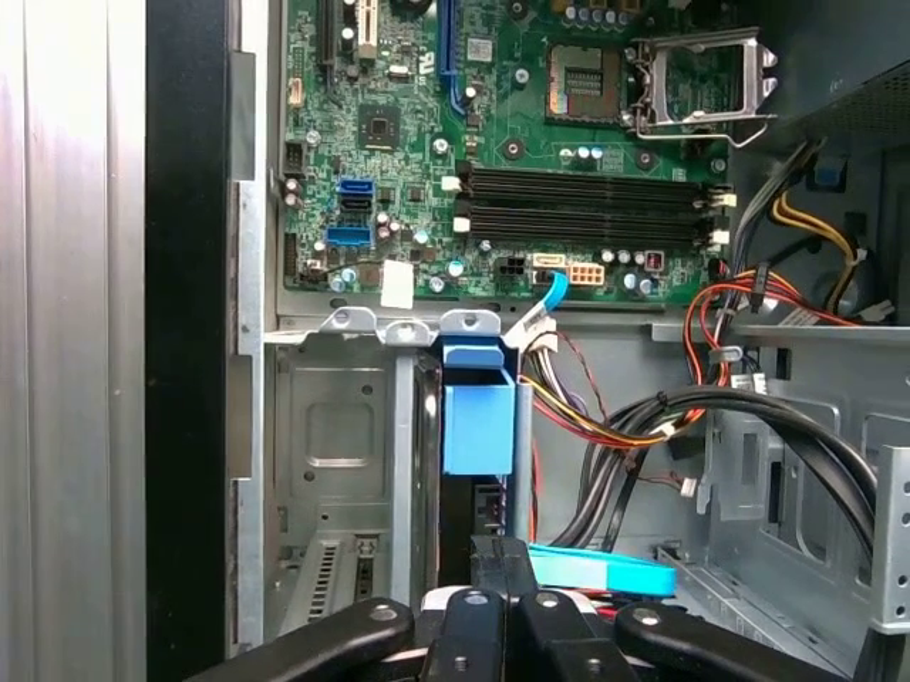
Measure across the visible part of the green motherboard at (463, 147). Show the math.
True size ≈ 24.3 cm
Edges: (285, 143), (726, 154)
Apparent size = √((726 − 285)² + (154 − 143)²) = 441 px
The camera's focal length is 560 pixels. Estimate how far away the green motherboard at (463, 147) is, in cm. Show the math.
Depth = focal length × true size ÷ apparent size = 560 × 24.3 ÷ 441 = 30.9 cm
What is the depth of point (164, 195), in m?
0.13
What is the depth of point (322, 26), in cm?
28.6
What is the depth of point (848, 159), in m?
0.34
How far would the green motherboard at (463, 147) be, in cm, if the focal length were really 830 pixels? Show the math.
Depth = focal length × true size ÷ apparent size = 830 × 24.3 ÷ 441 = 45.7 cm
